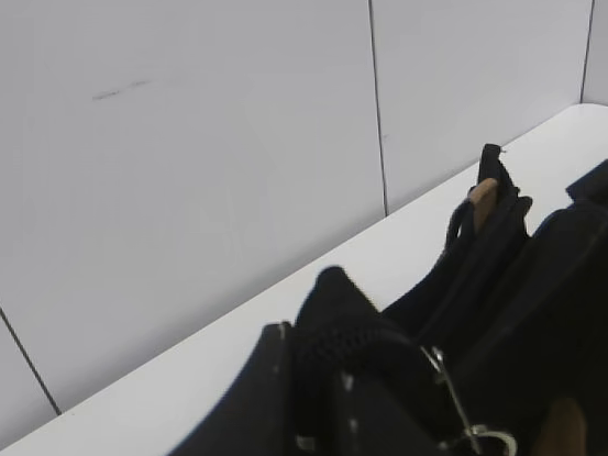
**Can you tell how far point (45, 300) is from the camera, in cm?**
42.2 centimetres.

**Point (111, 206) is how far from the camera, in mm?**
429 millimetres.

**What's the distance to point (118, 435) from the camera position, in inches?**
16.5 inches.

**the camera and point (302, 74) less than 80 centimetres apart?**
Yes.

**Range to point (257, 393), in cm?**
8.8 centimetres.

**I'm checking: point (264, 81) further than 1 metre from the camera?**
No.

